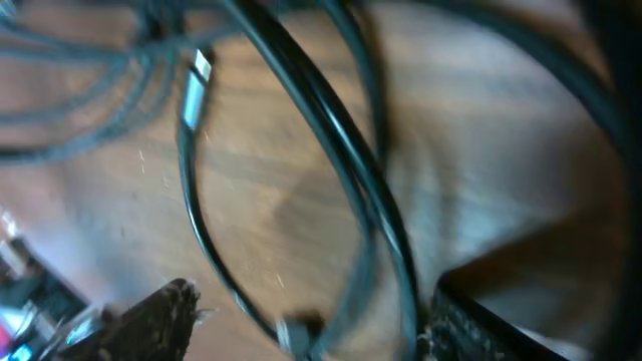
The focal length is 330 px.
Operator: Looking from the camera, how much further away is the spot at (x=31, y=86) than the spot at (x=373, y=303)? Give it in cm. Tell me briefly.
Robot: Around 9.9 cm deeper.
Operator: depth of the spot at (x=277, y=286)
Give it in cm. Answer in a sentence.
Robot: That's 14.5 cm.
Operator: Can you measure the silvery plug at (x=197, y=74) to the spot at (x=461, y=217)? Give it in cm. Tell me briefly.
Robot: Approximately 9.6 cm.
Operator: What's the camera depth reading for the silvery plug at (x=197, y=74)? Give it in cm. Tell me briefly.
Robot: 11.3 cm.
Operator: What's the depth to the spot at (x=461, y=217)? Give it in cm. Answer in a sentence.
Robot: It's 8.0 cm away.
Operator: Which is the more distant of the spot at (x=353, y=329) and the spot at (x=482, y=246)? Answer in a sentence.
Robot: The spot at (x=353, y=329) is farther.
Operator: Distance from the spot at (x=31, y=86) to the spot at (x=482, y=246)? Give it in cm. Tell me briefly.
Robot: Just about 27.6 cm.
